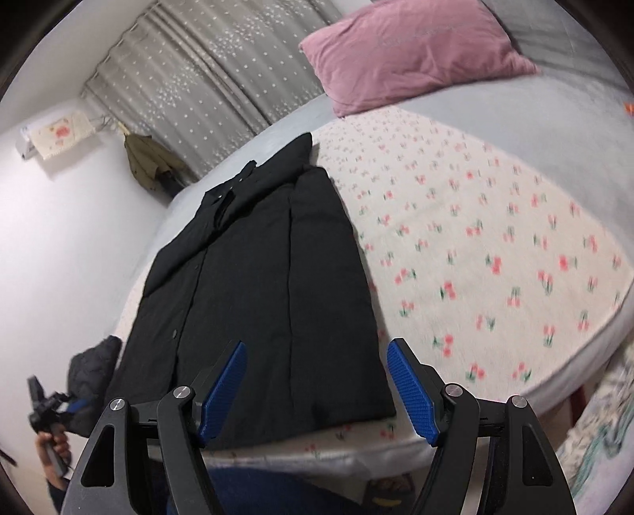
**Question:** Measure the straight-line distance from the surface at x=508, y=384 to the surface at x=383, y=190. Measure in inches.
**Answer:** 11.7

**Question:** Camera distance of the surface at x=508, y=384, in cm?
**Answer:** 11.7

